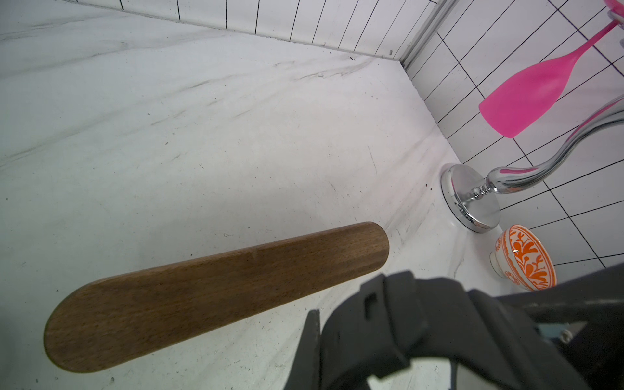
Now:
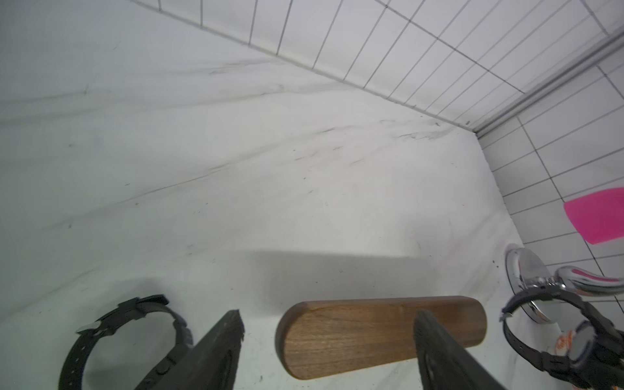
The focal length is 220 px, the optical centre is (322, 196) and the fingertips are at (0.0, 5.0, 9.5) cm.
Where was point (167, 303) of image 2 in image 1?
out of view
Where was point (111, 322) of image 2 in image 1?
out of view
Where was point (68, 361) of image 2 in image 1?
out of view
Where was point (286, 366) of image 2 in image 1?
[57, 363]
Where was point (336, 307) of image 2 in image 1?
[140, 273]
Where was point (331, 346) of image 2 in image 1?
[137, 321]
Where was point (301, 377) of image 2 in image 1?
[86, 370]
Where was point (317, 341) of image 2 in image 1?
[110, 319]
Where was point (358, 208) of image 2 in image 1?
[248, 163]
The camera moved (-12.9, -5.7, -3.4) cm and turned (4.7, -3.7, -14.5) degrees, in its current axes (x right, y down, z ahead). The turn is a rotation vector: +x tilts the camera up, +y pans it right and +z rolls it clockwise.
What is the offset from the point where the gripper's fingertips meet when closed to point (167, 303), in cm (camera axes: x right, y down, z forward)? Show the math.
Match in image 1: out of view, so can't triangulate
Depth by eye ≈ 19.1 cm
Right of the camera ≈ -13.6 cm
Down from the camera ≈ 8.7 cm
Offset = (right, down, depth) - fingertips = (-13.6, 8.7, 19.1) - (0.0, 5.0, 9.5) = (-13.6, 3.7, 9.6) cm
Between the fingers? no
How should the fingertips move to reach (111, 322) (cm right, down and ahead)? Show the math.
Match in image 1: out of view, so can't triangulate
Depth by eye ≈ 16.9 cm
Right of the camera ≈ -16.4 cm
Down from the camera ≈ 9.2 cm
Offset = (right, down, depth) - fingertips = (-16.4, 9.2, 16.9) - (0.0, 5.0, 9.5) = (-16.4, 4.2, 7.4) cm
Between the fingers? no
